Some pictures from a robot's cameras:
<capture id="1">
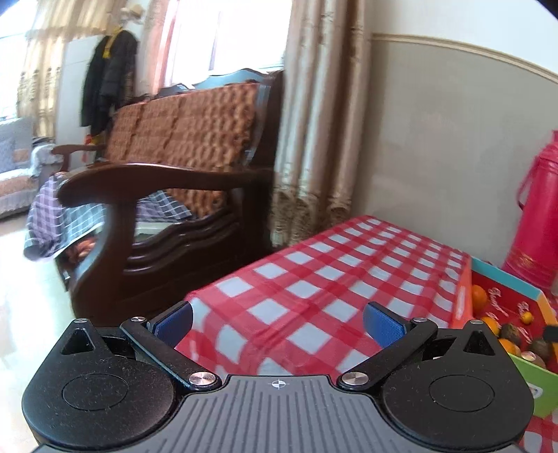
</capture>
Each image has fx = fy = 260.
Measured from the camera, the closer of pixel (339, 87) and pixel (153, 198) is pixel (339, 87).
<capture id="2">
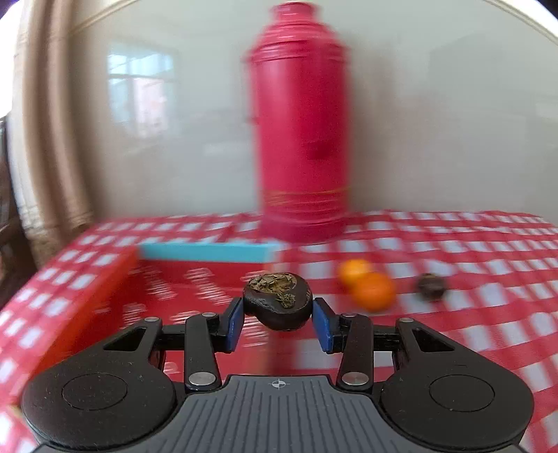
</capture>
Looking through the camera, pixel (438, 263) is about 30.1 centimeters away.
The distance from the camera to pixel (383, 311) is 24.3 centimeters.
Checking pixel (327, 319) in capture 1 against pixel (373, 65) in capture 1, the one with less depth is pixel (327, 319) in capture 1.
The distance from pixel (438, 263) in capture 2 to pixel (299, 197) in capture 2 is 21.2 centimeters.
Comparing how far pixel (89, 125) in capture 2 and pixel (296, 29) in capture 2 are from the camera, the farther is pixel (89, 125) in capture 2.
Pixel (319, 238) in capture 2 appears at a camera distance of 37.1 centimeters.
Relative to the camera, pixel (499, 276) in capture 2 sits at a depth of 25.7 centimeters.
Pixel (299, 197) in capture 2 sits 34.7 centimeters from the camera.
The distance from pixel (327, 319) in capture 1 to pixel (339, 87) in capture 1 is 57.4 centimeters.
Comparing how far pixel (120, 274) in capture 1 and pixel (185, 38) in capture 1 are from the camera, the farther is pixel (185, 38) in capture 1.
